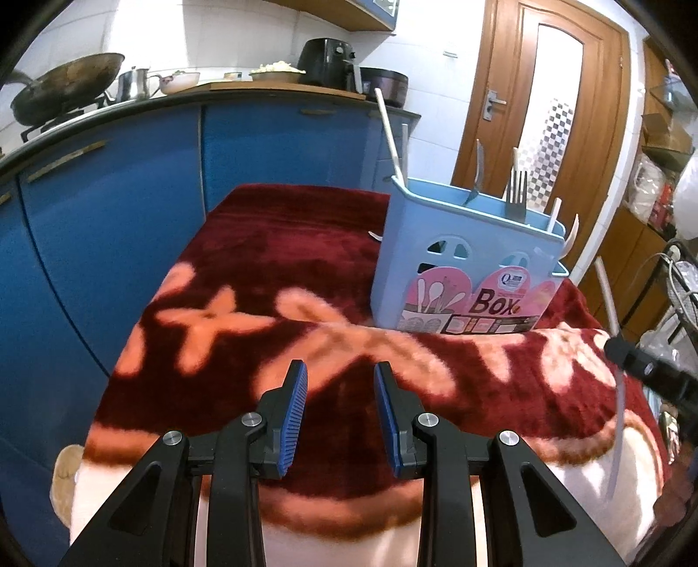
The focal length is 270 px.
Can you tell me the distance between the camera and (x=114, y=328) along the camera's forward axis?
0.41 m

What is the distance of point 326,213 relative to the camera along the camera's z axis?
366mm

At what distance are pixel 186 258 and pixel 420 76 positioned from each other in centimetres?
152.4

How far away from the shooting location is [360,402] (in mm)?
159

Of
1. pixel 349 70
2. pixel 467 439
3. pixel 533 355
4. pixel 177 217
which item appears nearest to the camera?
pixel 467 439

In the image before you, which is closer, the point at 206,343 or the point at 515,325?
the point at 206,343

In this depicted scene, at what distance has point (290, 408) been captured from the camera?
8.9 centimetres

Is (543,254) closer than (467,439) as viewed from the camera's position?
No

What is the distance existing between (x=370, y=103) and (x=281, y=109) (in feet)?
1.37

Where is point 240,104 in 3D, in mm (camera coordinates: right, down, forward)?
(-221, -418, 436)

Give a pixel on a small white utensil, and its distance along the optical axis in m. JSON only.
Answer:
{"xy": [374, 236], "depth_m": 0.322}

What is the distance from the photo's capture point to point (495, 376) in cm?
18.3

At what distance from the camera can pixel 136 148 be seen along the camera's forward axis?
0.31 m

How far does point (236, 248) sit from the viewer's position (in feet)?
0.90

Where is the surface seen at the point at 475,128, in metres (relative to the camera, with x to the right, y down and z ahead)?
(0.688, -0.885, 1.071)

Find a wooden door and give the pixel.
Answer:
(554, 109)

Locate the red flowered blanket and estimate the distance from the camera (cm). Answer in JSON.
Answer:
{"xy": [271, 271], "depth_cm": 25.9}

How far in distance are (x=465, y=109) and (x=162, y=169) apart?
139.3cm

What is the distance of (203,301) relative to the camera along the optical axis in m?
0.22

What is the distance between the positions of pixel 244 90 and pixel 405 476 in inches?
24.73
